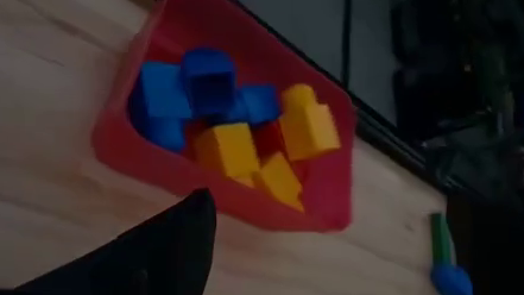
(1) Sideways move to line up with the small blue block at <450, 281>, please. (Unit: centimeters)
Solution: 17.8 cm to the right
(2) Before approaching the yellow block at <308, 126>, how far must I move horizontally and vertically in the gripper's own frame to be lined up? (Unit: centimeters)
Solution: 0.6 cm to the left / 4.0 cm down
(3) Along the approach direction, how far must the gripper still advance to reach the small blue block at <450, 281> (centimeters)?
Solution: 29.9 cm
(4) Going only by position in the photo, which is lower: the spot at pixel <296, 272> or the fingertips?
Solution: the spot at pixel <296, 272>
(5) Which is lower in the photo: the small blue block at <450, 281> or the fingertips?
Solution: the small blue block at <450, 281>
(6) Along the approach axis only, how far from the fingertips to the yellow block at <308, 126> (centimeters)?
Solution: 19.0 cm
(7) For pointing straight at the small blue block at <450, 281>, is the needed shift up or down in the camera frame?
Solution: down
